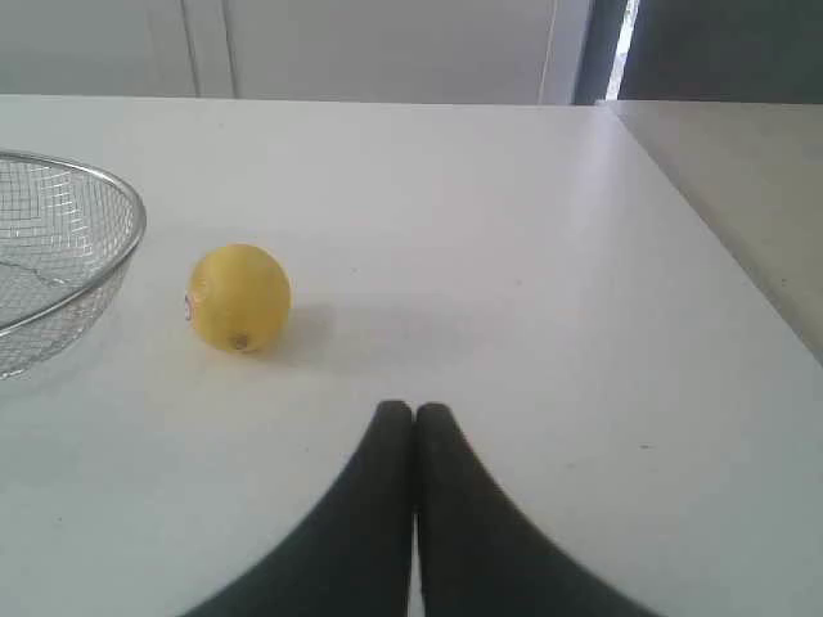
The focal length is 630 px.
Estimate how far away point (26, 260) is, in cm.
42.7
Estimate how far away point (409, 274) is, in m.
0.443
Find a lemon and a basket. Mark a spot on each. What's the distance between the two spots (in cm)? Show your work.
Lemon: pixel (239, 297), depth ≈ 33.7 cm
Basket: pixel (64, 256), depth ≈ 42.3 cm
Difference across the image ≈ 14.0 cm
Depth difference = 42.3 - 33.7 = 8.6 cm
Total distance = √(difference across the image² + depth difference²) = √(14.0² + 8.6²) = 16.4 cm
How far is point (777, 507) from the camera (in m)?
0.300
